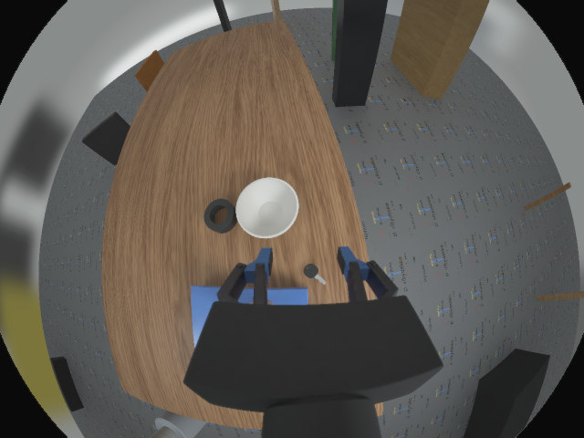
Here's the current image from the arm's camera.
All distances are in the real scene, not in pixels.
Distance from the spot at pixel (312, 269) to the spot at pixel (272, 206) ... 11.4 cm
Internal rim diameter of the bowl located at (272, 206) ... 8.6 cm
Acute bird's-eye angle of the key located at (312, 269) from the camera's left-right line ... 44 degrees
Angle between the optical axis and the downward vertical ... 17 degrees
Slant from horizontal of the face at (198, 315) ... 0 degrees
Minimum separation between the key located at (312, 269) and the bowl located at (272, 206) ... 5.8 cm
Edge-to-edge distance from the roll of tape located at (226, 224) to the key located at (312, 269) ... 12.8 cm
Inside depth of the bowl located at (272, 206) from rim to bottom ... 3.0 cm
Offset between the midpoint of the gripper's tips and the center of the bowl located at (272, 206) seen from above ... 9.3 cm
